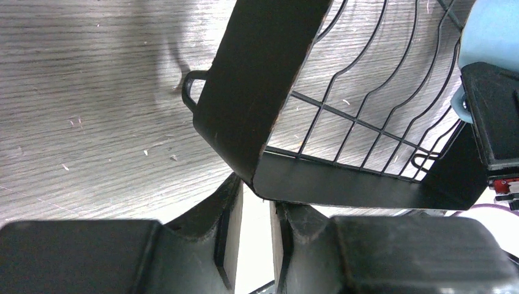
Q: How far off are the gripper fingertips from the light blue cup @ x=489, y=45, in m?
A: 0.181 meters
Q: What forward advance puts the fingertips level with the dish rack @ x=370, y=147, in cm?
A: 7.6 centimeters
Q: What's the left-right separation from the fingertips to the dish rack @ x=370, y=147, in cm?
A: right by 10.6 centimeters
